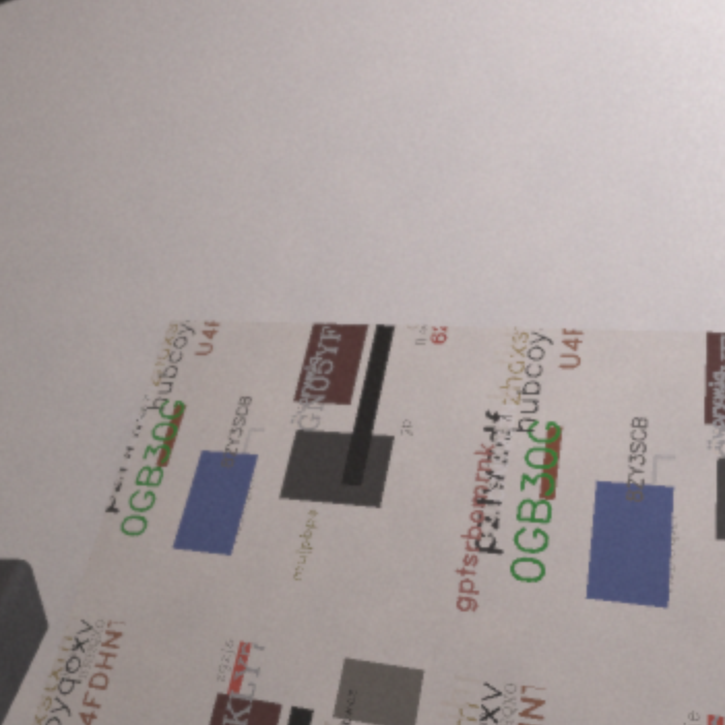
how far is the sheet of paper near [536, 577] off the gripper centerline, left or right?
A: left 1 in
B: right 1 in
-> B
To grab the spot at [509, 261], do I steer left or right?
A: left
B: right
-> B
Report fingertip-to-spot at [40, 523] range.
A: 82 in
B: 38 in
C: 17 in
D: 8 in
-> D
